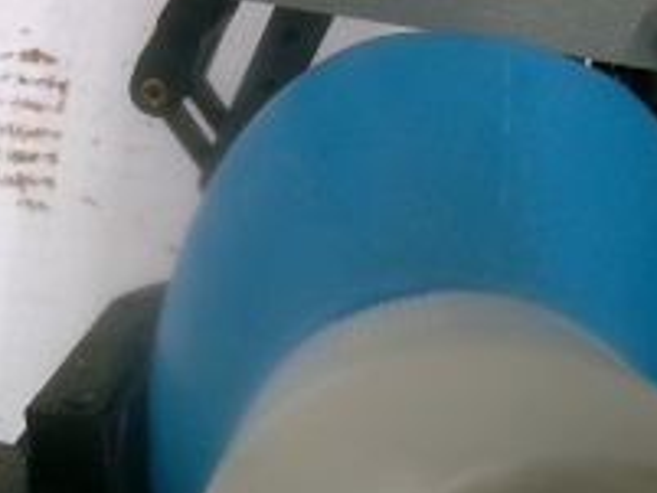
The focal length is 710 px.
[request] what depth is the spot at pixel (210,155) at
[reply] In this image, the depth of the spot at pixel (210,155) is roughly 5.9 inches.
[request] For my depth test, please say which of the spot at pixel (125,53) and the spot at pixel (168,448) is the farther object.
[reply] Of the two, the spot at pixel (125,53) and the spot at pixel (168,448), the farther is the spot at pixel (125,53).
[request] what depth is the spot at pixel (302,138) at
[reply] Measured from the camera, the spot at pixel (302,138) is 3.0 inches away.
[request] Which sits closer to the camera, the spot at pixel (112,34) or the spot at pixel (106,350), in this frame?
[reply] In this photo, of the spot at pixel (112,34) and the spot at pixel (106,350), the one closer to the camera is the spot at pixel (106,350).
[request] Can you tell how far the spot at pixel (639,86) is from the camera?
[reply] The spot at pixel (639,86) appears at a camera distance of 5.0 inches.
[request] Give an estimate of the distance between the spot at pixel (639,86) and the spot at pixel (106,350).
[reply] Between the spot at pixel (639,86) and the spot at pixel (106,350), the distance is 4.0 inches.
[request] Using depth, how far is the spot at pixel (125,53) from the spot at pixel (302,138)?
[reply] In the real scene, the spot at pixel (125,53) and the spot at pixel (302,138) are separated by 10.6 inches, point to point.
